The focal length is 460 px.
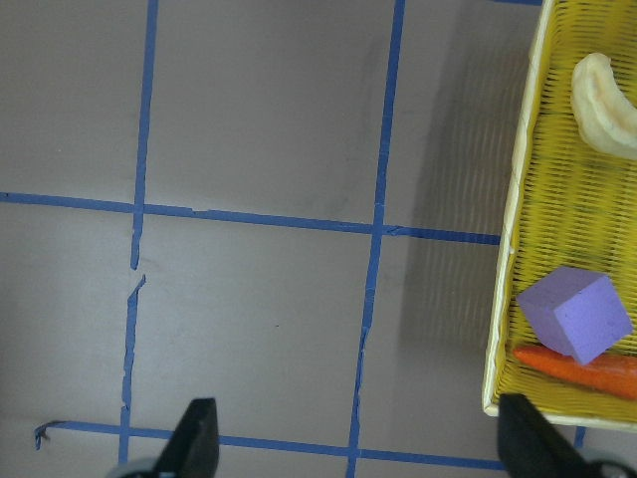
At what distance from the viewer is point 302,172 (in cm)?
46.8

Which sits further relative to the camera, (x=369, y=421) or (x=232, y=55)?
(x=369, y=421)

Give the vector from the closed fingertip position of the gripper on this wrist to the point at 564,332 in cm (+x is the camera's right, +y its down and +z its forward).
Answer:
(20.0, 2.3, 24.0)

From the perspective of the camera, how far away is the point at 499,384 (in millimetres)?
423

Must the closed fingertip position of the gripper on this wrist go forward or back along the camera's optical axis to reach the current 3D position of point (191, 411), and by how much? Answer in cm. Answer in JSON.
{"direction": "back", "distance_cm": 2.6}

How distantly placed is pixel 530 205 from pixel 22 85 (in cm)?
52.3

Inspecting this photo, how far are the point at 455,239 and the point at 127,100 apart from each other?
0.359 meters

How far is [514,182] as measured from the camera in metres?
0.396

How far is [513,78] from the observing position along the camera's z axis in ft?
1.501

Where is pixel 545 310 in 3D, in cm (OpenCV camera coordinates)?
(19.9, 6.3, 40.8)

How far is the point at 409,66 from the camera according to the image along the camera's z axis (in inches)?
18.01

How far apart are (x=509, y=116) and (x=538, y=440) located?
406 millimetres

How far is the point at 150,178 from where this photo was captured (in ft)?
1.545

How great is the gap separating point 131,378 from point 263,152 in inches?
10.84

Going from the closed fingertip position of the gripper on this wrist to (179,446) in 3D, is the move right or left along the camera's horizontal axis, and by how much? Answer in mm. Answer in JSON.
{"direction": "left", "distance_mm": 47}

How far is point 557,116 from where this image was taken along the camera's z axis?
0.453 meters

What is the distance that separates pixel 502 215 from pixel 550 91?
0.129 m

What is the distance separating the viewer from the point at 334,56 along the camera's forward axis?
1.501ft

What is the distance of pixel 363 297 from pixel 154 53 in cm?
32.3

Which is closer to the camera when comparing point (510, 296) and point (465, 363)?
point (510, 296)

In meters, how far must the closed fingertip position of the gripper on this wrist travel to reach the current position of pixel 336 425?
0.358

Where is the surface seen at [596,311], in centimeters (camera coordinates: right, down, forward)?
(23.9, 6.3, 40.1)

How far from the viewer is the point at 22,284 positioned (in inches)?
19.03

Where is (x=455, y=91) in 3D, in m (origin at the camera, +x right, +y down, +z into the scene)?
(0.134, -0.147, 0.459)
